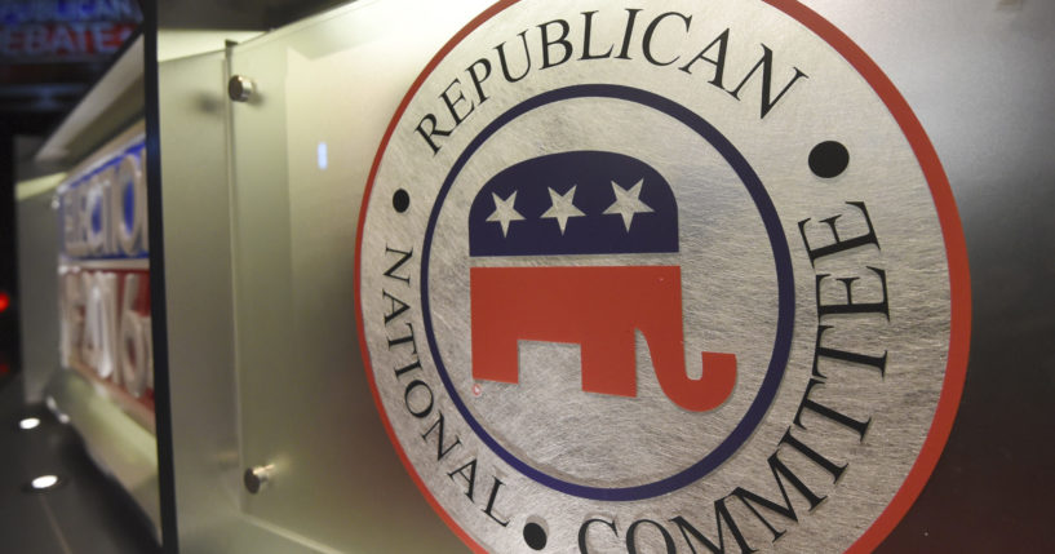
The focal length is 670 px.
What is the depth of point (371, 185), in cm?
78.5
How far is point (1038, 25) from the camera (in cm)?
47.0
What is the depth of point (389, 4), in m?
0.764
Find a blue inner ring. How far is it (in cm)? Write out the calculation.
Pixel: (781, 297)
Edge pixels: (599, 84), (669, 491)
Span in the image = sqrt((669 - 599)**2 + (491 - 84)**2) = 413 px
Real span ~ 35.0 cm
Depth = focal length * real span / span in the image = 670 * 35.0 / 413 = 56.8 cm
